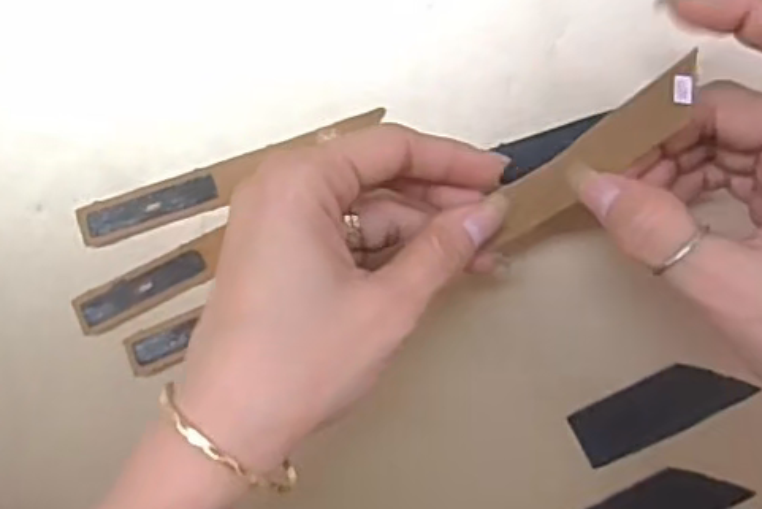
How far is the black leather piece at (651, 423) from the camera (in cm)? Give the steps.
Endpoints: (587, 462), (751, 383)
Actual size ~ 6.7 cm
Size in the image = sqrt((751 - 587)**2 + (462 - 383)**2) = 182 px
Focal length ~ 910 px
Depth = focal length * actual size / size in the image = 910 * 6.7 / 182 = 33.5 cm
